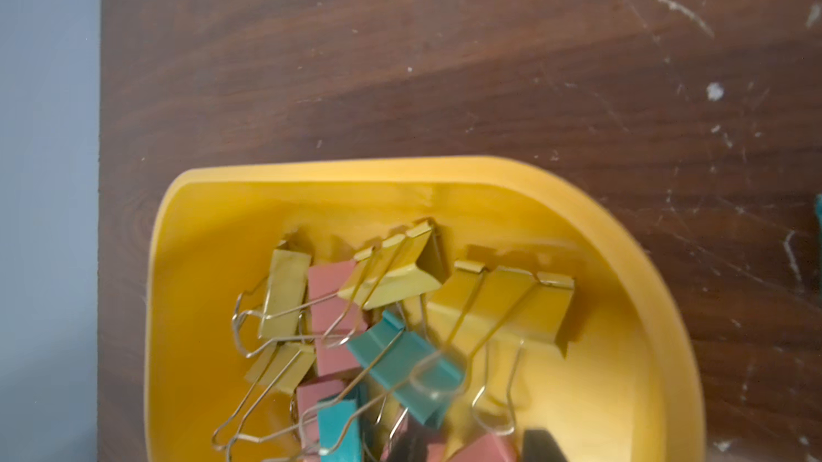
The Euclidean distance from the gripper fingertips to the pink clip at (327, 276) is 13 cm.
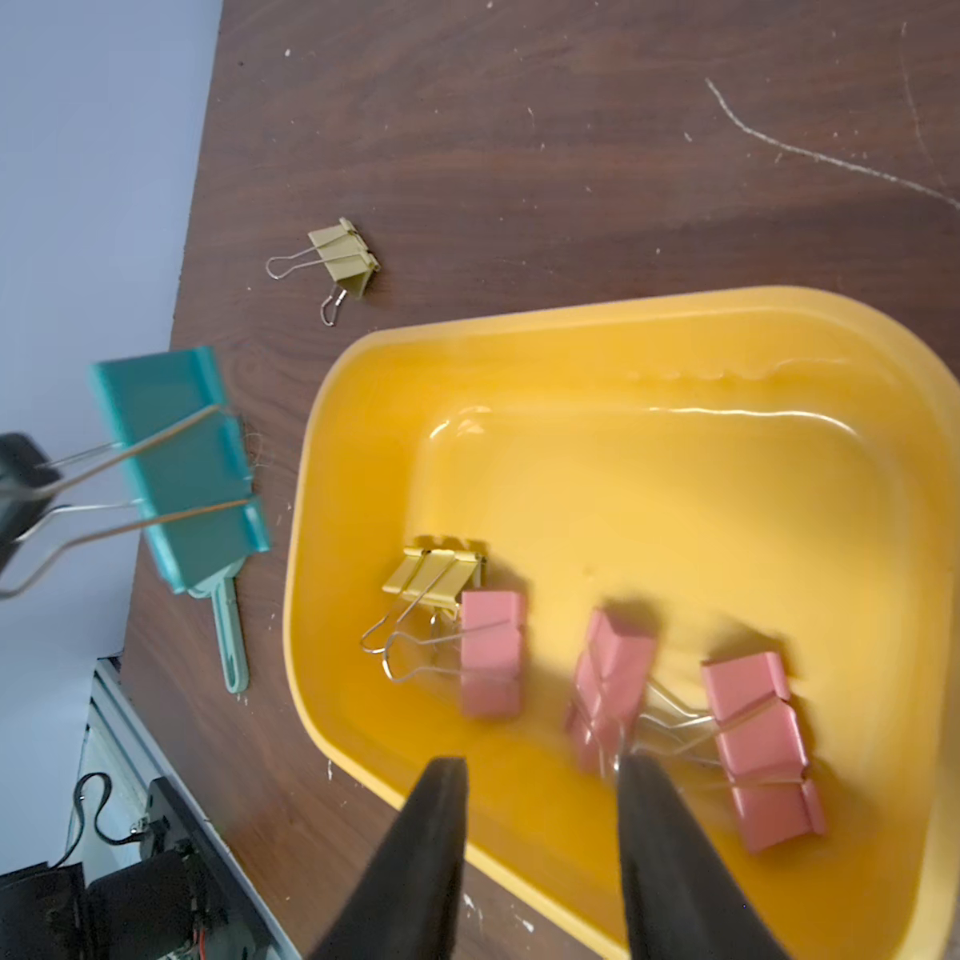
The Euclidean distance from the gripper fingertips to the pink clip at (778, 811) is 12 cm.
